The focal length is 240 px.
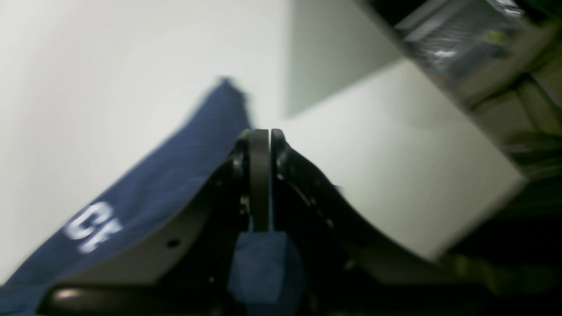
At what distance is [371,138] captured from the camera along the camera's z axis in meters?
0.249

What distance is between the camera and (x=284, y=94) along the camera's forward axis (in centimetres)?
26.3

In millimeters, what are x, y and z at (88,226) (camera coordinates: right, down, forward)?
(-185, 65, 229)

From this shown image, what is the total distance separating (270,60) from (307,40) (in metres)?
0.050

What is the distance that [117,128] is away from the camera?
0.843ft

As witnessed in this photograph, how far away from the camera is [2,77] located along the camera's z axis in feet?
0.903

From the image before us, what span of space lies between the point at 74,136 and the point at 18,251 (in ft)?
0.392

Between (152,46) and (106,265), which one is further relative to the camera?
(152,46)

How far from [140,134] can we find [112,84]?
0.243 ft

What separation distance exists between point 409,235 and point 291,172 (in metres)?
0.192

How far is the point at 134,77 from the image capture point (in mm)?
273

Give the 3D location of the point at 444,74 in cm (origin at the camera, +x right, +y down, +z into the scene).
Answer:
(18.3, -9.4, 26.8)

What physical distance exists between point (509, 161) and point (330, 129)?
7.23 inches

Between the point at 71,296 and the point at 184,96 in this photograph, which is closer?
the point at 71,296

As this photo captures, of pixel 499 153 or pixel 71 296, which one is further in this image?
pixel 499 153

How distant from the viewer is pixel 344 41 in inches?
10.93

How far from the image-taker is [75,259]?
0.722ft

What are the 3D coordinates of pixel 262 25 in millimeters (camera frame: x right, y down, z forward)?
(-23, -160, 288)

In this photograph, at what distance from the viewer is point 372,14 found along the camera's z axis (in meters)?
0.286

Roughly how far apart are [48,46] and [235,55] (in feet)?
0.756

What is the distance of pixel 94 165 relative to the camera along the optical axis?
0.246 metres
